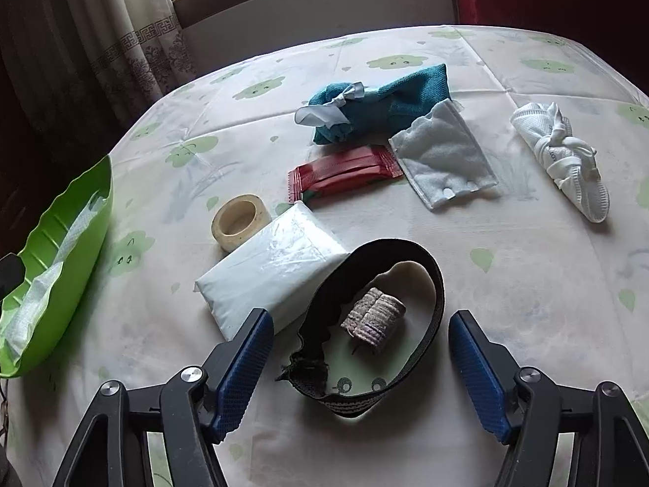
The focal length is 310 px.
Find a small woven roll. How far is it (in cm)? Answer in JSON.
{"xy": [373, 317], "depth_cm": 11.5}
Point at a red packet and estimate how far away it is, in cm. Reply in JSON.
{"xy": [343, 174], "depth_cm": 18.0}
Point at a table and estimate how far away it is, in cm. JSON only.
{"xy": [557, 293], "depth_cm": 11.9}
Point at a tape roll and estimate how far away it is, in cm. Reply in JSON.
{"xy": [240, 221], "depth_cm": 18.0}
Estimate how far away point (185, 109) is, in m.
0.359
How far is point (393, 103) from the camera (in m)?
0.187
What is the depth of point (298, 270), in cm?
13.0
